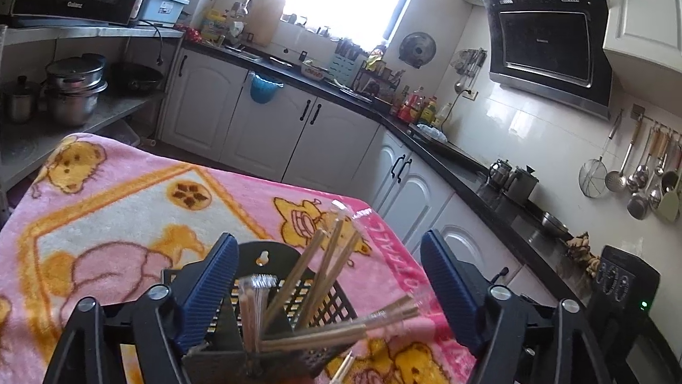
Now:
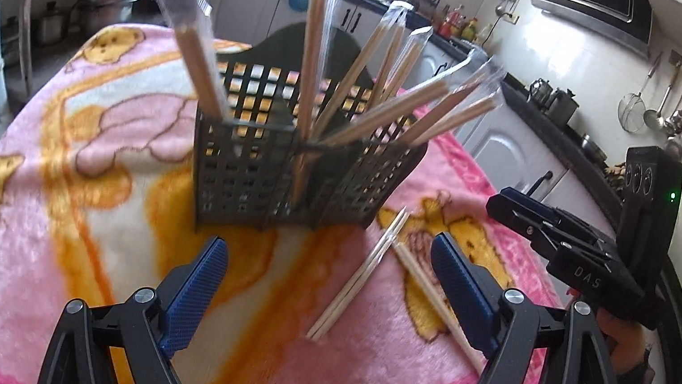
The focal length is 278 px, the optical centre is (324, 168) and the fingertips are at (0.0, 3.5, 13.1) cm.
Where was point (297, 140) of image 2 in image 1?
[247, 355]
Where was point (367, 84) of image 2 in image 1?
[309, 276]
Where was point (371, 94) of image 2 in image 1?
[313, 282]
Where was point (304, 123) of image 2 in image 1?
[250, 340]
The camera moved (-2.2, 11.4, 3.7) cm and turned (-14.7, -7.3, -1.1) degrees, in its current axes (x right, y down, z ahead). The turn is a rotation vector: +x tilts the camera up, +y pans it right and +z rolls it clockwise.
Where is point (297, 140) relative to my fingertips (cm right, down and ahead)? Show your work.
In image 1: (247, 355)
Lens distortion: too large to triangulate
Estimated depth ≈ 17.3 cm
Right of the camera = (x − centre x) × depth ÷ focal length = (297 − 324) × 17.3 ÷ 278 = -1.7 cm
Down from the camera = (y − centre y) × depth ÷ focal length = (140 − 168) × 17.3 ÷ 278 = -1.7 cm
From the fingertips = (right, down, depth) − fingertips = (-1.7, -1.7, 17.3) − (0.0, 3.5, 13.1) = (-1.7, -5.2, 4.2) cm
Is that point where the fingertips would close? no
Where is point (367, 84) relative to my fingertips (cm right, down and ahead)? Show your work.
In image 1: (309, 276)
Lens distortion: too large to triangulate
Estimated depth ≈ 24.3 cm
Right of the camera ≈ 3.9 cm
Down from the camera ≈ -7.6 cm
From the fingertips = (right, down, depth) − fingertips = (3.9, -7.6, 24.3) − (0.0, 3.5, 13.1) = (3.9, -11.1, 11.2) cm
Is that point where the fingertips would close? no
